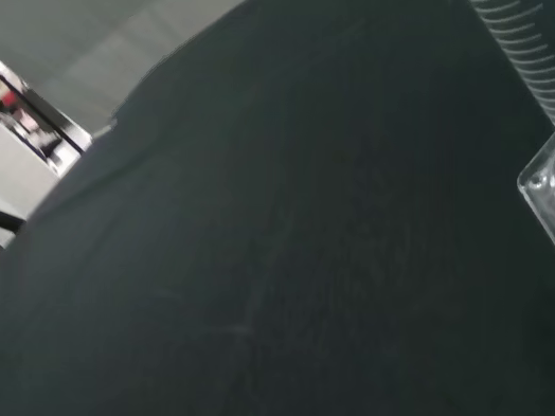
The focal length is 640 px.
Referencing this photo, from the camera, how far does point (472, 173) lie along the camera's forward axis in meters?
0.251

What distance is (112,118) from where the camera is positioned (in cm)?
84.8

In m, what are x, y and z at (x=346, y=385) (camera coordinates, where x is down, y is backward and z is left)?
(0.058, -0.213, -0.023)

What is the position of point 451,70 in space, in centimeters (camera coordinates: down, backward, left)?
(-6.8, -32.1, -8.6)

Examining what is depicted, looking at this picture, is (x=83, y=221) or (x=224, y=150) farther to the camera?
(x=83, y=221)

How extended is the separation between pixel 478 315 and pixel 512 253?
0.98 inches

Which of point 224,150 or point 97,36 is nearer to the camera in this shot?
point 224,150

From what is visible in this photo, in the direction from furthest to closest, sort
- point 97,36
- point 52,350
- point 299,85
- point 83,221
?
point 97,36 > point 83,221 > point 299,85 > point 52,350

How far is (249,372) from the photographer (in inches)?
9.95

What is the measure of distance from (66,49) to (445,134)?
1.995m

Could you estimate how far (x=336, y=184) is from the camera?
0.315 m

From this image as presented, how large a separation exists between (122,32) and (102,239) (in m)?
1.650

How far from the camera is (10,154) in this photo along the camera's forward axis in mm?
2421

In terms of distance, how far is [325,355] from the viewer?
231 millimetres

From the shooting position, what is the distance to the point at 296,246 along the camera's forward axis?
29.8 centimetres

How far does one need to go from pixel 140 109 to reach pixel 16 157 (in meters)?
1.868

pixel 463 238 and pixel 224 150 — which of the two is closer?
pixel 463 238

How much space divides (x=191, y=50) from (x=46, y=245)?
13.67 inches

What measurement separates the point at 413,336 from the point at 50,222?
515 mm

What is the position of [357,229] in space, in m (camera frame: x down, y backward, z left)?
(0.009, -0.275, -0.034)

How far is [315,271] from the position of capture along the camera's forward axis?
0.273 m

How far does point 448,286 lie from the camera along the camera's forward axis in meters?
0.215

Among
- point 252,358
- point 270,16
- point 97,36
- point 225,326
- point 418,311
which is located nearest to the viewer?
point 418,311
